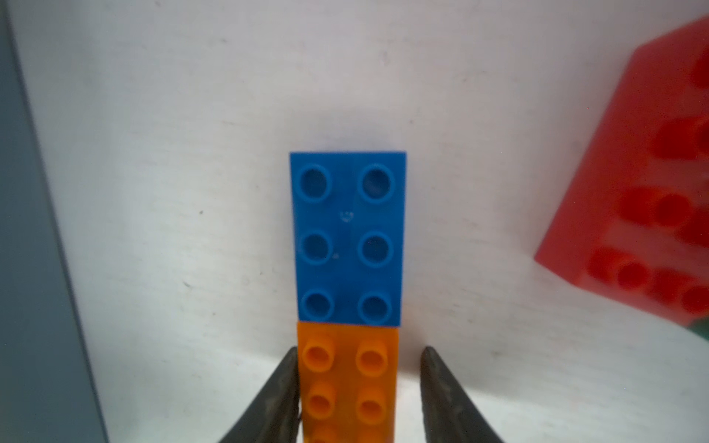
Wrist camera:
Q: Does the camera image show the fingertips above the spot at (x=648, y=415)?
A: Yep.
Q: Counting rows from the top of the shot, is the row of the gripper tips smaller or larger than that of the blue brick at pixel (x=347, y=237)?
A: The row number is larger for the gripper tips.
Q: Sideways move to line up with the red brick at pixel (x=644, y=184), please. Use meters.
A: For the red brick at pixel (x=644, y=184): 0.071 m to the right.
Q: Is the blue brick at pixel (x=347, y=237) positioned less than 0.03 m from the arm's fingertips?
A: Nope.
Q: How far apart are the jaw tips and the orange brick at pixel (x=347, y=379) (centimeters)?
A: 2.0 cm away.
